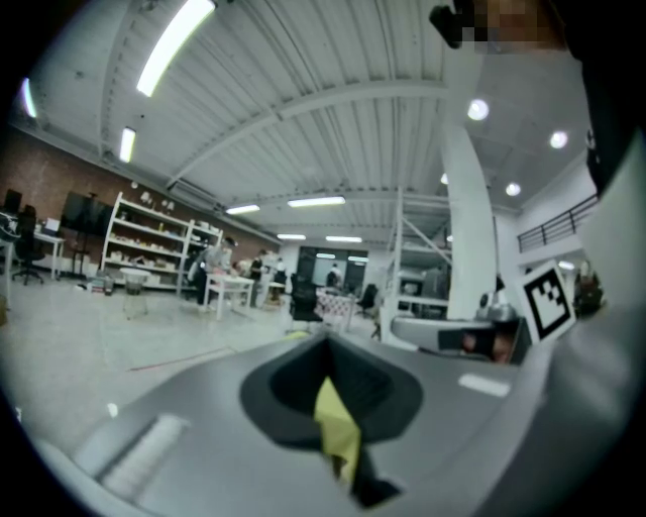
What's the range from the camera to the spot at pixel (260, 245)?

5943 mm.

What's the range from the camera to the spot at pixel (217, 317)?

2260 mm.

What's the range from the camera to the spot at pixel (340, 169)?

2308 mm.

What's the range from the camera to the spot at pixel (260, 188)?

3214 mm.

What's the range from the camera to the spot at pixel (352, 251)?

5118 mm.

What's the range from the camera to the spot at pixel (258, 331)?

2347 mm.

